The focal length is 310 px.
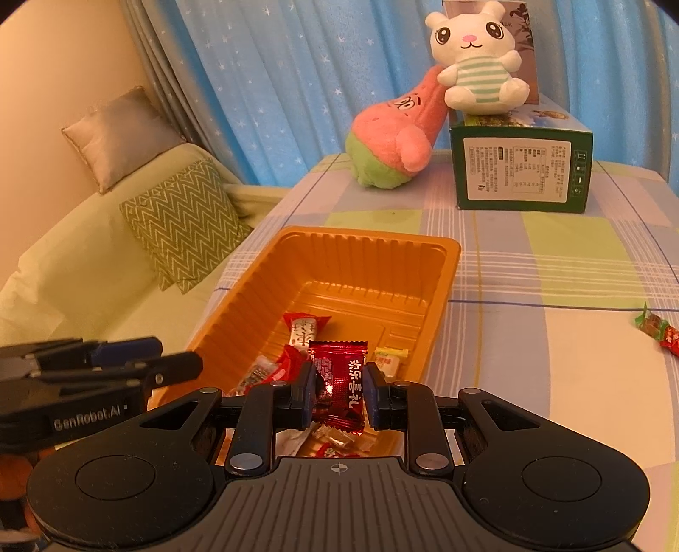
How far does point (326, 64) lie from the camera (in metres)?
0.72

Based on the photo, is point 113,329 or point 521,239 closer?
point 521,239

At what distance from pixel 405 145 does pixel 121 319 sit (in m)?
1.23

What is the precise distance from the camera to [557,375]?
234mm

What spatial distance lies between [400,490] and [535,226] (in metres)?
0.43

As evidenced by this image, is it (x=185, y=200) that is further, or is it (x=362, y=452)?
(x=185, y=200)

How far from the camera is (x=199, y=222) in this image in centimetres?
107.7

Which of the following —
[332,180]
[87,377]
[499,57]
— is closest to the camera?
[87,377]

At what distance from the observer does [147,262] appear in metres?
1.11

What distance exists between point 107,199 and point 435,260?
122.1 centimetres

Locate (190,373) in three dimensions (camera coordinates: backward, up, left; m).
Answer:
(-0.182, -0.050, 0.094)

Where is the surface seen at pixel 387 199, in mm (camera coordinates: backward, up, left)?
(-502, 154, -80)

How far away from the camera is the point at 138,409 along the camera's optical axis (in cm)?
12.2

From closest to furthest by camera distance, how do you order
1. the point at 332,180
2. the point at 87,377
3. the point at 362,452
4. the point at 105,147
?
1. the point at 87,377
2. the point at 362,452
3. the point at 332,180
4. the point at 105,147

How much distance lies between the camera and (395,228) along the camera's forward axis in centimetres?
44.0

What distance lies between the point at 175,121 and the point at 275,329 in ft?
4.54

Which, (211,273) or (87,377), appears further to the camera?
(211,273)

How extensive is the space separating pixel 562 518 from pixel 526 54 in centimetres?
56.8

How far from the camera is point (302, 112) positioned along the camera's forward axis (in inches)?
36.96

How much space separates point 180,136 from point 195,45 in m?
0.45

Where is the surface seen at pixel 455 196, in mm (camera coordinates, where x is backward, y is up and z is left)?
(-464, 154, -186)

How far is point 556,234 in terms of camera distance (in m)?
0.35

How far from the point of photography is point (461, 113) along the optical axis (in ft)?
1.24
